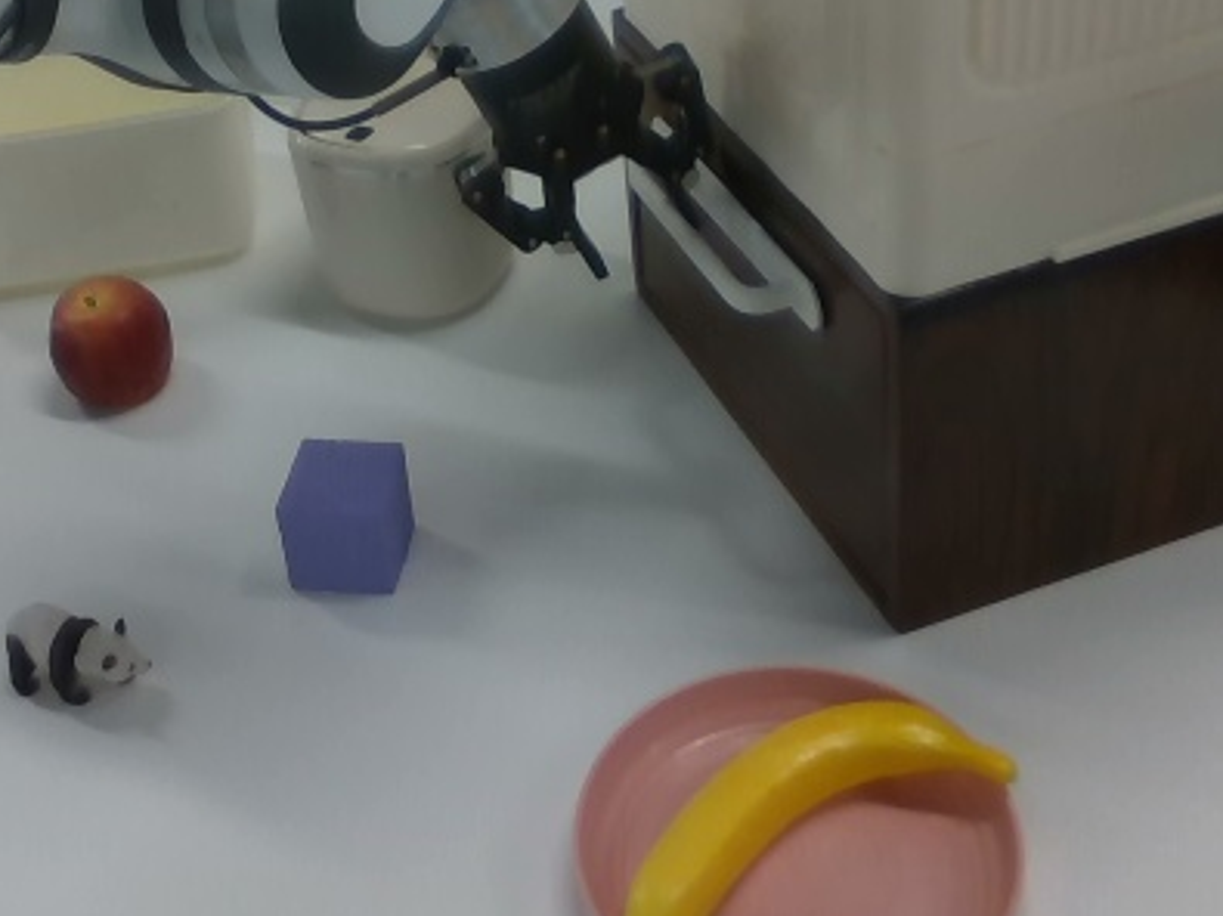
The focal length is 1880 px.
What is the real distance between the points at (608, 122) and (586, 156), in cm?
2.6
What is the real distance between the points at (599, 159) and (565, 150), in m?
0.027
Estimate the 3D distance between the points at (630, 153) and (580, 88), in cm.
6.7
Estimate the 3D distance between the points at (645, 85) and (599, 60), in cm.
4.8
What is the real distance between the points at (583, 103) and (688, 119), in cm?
7.6
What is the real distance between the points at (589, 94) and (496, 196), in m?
0.085
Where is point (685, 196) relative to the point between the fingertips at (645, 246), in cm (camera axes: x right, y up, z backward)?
1.9, 2.7, 2.4
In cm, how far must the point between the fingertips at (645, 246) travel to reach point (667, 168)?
6.2
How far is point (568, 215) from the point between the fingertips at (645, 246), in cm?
6.3
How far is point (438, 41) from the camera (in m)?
0.889
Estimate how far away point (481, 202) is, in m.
0.975
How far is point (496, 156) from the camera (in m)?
0.972
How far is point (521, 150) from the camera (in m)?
0.961
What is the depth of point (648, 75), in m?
0.960
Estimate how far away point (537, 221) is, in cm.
100.6
